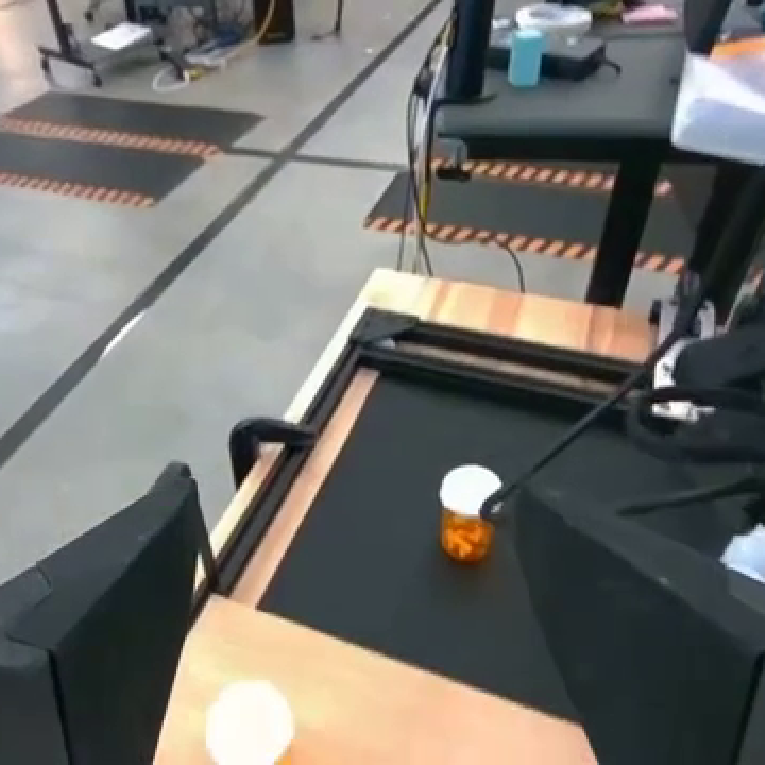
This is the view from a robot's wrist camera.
The horizontal direction the white cap at pixel column 247, row 721 must move in the image to reach the orange bottle at pixel column 466, row 517 is right.
The vertical direction in the picture that takes the orange bottle at pixel column 466, row 517 to the white cap at pixel column 247, row 721 is down.
